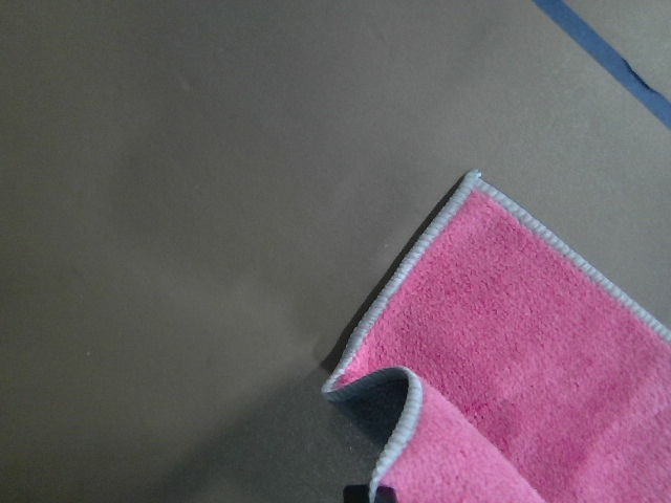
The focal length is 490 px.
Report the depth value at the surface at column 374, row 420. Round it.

about 23 centimeters

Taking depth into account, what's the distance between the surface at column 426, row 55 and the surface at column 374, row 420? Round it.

about 17 centimeters

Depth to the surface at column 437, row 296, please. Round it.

about 23 centimeters

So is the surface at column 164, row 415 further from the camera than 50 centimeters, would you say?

no

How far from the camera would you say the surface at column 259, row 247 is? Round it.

about 22 centimeters

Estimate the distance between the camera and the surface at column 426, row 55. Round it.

about 23 centimeters

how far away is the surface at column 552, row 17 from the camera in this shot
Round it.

about 23 centimeters

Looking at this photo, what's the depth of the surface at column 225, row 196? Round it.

about 22 centimeters

